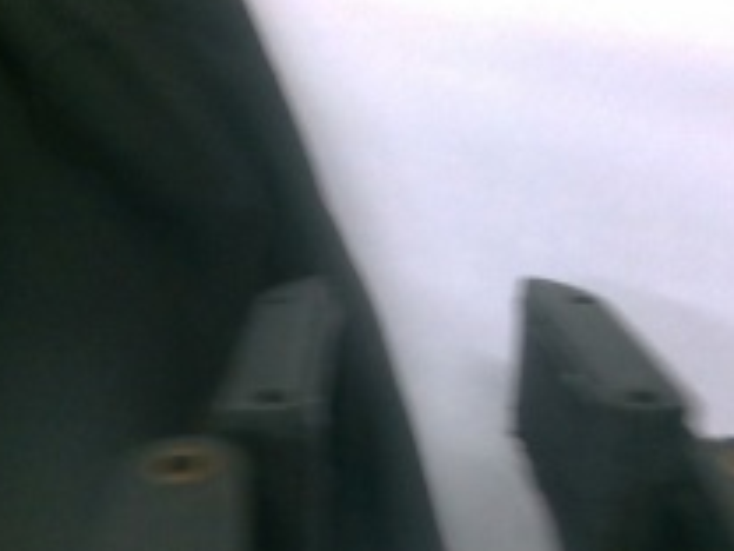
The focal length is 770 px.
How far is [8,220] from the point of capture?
0.522 ft

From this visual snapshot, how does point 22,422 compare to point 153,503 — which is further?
point 22,422

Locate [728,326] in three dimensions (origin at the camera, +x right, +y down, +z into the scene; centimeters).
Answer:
(5.8, 0.8, 12.4)

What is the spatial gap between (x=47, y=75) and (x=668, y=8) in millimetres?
127

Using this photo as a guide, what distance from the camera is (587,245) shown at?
13.5cm

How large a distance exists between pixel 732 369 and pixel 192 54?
0.395 feet

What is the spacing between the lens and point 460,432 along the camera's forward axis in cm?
12.9

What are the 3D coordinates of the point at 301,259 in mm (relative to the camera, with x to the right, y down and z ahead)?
(-12, -3, 146)

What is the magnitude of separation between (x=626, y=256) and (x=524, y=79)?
4.0cm

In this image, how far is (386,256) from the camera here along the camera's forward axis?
0.143m

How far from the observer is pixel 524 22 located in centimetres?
15.3

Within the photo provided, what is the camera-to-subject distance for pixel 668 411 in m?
0.073

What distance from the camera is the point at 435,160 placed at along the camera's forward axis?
0.484ft

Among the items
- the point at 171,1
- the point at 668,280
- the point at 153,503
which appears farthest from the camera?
the point at 171,1

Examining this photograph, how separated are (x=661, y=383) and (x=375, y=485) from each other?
0.056 m

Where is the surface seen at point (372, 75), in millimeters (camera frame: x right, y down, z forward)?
(1, -40, 155)

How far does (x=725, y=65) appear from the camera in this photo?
14.1 cm

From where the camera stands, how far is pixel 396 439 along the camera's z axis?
0.408 ft

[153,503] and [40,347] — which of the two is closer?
[153,503]

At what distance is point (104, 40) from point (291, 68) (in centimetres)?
4.1

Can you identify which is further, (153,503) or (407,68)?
(407,68)

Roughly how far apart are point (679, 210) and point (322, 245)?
0.062 metres

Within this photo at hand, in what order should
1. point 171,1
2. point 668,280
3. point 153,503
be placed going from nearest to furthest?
point 153,503 → point 668,280 → point 171,1
